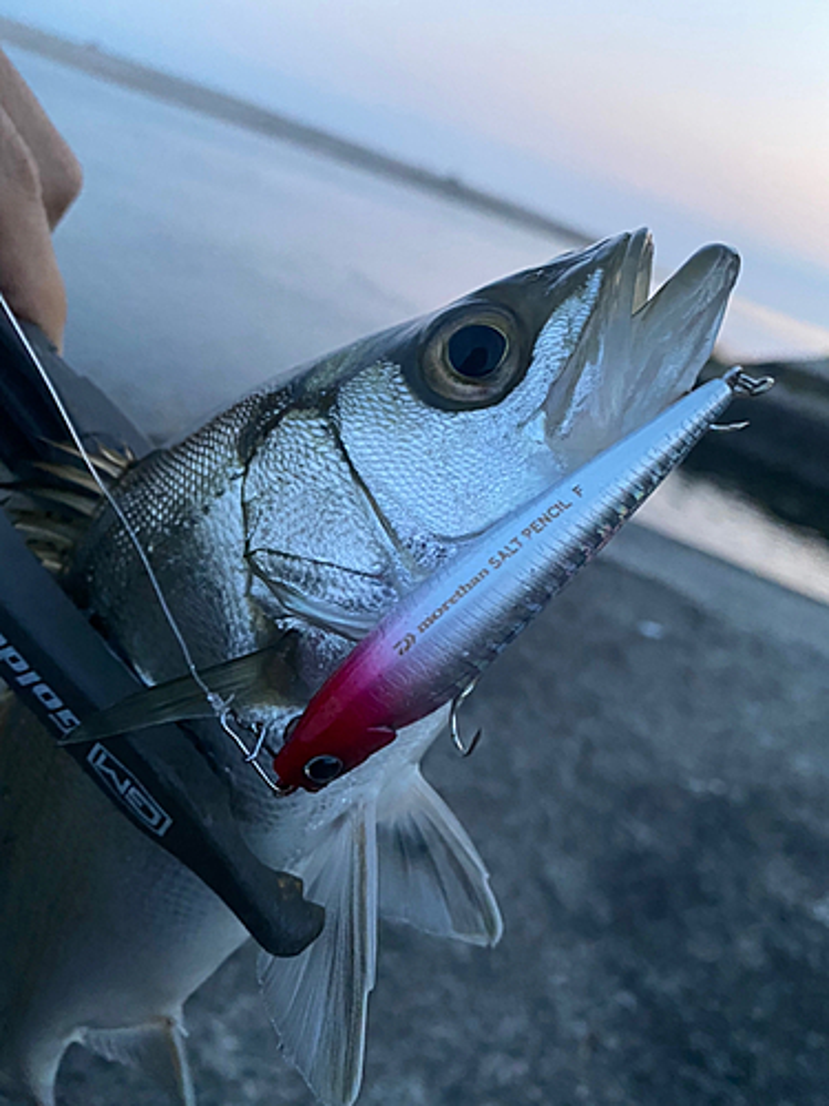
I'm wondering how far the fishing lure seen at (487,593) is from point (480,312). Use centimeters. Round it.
That's roughly 7 cm.

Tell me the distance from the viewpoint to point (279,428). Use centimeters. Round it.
Roughly 22 cm from the viewpoint.

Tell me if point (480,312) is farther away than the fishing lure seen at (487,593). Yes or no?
Yes

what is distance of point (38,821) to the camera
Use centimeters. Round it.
I'd estimate 25 cm.

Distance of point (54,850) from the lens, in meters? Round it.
0.25 m.

